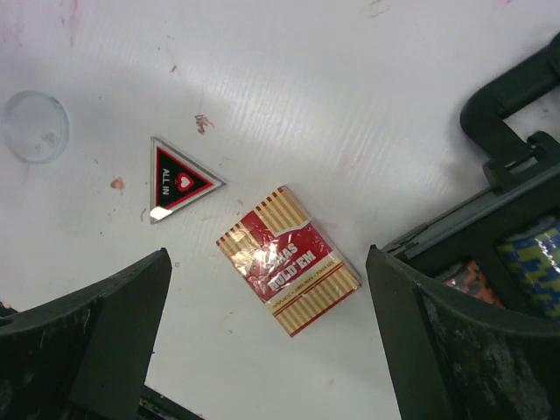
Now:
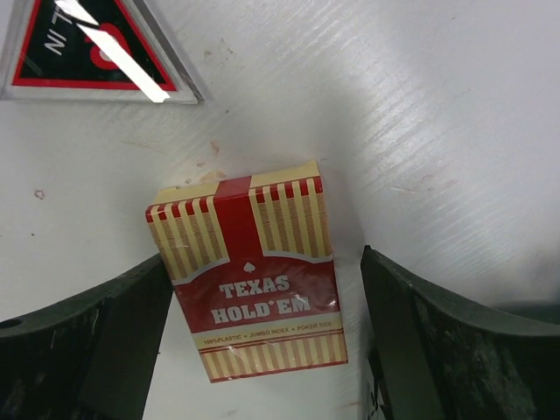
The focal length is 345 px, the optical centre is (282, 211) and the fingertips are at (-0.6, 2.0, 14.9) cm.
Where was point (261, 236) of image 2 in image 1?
[269, 227]
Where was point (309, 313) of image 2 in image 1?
[317, 260]
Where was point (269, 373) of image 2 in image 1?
[320, 314]
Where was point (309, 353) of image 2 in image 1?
[334, 289]
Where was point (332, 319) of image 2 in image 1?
[332, 258]
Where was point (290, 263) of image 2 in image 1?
[289, 235]
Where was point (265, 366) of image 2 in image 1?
[314, 310]
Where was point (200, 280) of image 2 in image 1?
[254, 266]
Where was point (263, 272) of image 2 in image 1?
[280, 246]
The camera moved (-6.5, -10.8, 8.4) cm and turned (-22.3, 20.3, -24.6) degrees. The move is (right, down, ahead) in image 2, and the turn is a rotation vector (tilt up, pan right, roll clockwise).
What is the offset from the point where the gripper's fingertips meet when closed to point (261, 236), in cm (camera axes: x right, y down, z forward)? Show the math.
Match in image 1: (269, 227)
Lens distortion: small
With the camera's turn undone = (269, 227) rotated by (22.3, -20.3, 24.6) degrees = (162, 49)
Parallax in y = 49 - 236 = -187 px
Pixels from centre = 49 - 211 = -162 px
Depth = (focal length × move down - pixels from centre × move ahead) / parallax = (345 × (-10.8) - (-162) × 8.4) / (-187) = (-3726 - (-1360.8)) / (-187) = -2365.2 / (-187) = 12.6 cm
Right of the camera = (x - centre x) × depth / focal length = (261 - 282) × 12.6 / 345 = -0.8 cm
Down from the camera = (y - centre y) × depth / focal length = (236 - 211) × 12.6 / 345 = 0.9 cm
Offset = (right, down, depth) - fingertips = (-0.8, 0.9, 12.6) - (-0.6, 2.0, 14.9) = (-0.2, -1.1, -2.3) cm
Between the fingers? no
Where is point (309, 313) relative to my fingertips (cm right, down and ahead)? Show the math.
Match in image 1: (317, 260)
Lens distortion: small
With the camera's turn undone = (317, 260) rotated by (22.3, -20.3, 24.6) degrees = (200, 109)
Parallax in y = 109 - 313 = -204 px
Pixels from centre = 109 - 211 = -102 px
Depth = (focal length × move down - pixels from centre × move ahead) / parallax = (345 × (-10.8) - (-102) × 8.4) / (-204) = (-3726 - (-856.8)) / (-204) = -2869.2 / (-204) = 14.1 cm
Right of the camera = (x - centre x) × depth / focal length = (309 - 282) × 14.1 / 345 = 1.1 cm
Down from the camera = (y - centre y) × depth / focal length = (313 - 211) × 14.1 / 345 = 4.2 cm
Offset = (right, down, depth) - fingertips = (1.1, 4.2, 14.1) - (-0.6, 2.0, 14.9) = (1.7, 2.2, -0.8) cm
Between the fingers? yes
